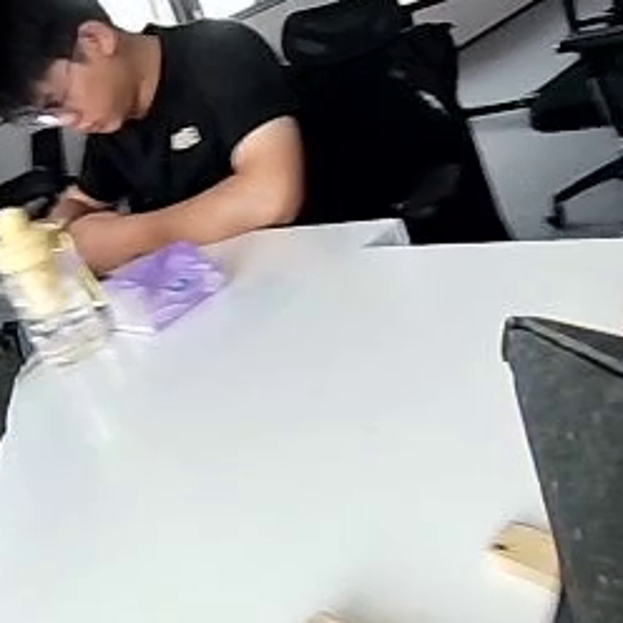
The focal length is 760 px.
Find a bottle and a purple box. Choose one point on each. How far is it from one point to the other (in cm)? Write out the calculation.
Bottle: pixel (59, 305), depth ≈ 85.7 cm
Purple box: pixel (172, 280), depth ≈ 88.5 cm
Gap in the image plane ≈ 12.8 cm
Depth gap = 88.5 - 85.7 = 2.8 cm
Total distance = sqrt(gap in the image plane^2 + depth gap^2) = sqrt(12.8^2 + 2.8^2) = 13.1 cm
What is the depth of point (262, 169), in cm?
106.7
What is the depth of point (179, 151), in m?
1.215
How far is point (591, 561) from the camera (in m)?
0.078
